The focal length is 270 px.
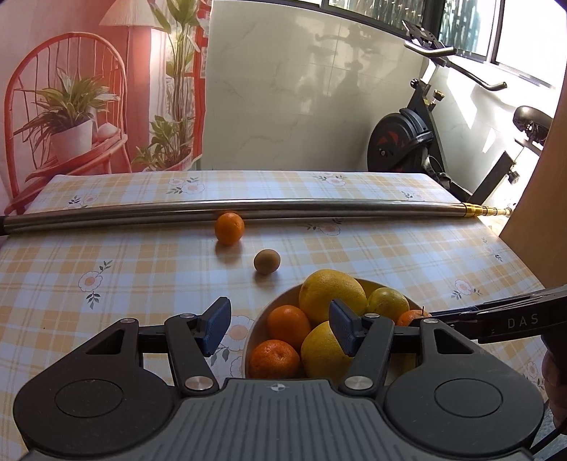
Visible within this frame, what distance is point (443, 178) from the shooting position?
0.835 metres

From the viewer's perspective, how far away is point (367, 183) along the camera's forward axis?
0.533m

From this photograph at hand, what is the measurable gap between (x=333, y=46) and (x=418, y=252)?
1311 millimetres

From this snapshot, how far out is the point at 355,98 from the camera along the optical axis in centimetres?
140.8

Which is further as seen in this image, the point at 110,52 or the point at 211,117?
the point at 211,117

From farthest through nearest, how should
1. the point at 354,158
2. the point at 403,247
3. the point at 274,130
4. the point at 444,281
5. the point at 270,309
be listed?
the point at 354,158
the point at 274,130
the point at 403,247
the point at 444,281
the point at 270,309

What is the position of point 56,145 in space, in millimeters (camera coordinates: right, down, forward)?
(-544, -210, 458)

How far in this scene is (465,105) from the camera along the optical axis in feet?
3.468

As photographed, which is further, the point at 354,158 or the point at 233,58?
the point at 354,158

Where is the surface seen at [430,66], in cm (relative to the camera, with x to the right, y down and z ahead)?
(68.4, -76.4, 95.2)

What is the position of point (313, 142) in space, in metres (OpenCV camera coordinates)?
(0.177, -0.508, 1.516)

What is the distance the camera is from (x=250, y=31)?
3.440 ft

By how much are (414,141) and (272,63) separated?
0.785m

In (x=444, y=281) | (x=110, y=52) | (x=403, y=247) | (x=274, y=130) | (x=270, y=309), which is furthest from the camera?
(x=274, y=130)

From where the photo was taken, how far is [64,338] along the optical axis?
0.181m

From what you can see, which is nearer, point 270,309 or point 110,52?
point 270,309

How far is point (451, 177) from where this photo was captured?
119.9cm

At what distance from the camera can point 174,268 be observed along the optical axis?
28.3 centimetres

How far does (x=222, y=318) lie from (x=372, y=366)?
0.076 metres

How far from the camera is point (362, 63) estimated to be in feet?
4.224

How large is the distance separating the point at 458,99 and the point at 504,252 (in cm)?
111.4

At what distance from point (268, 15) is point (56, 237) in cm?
131.3

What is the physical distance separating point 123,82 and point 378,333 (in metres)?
0.858
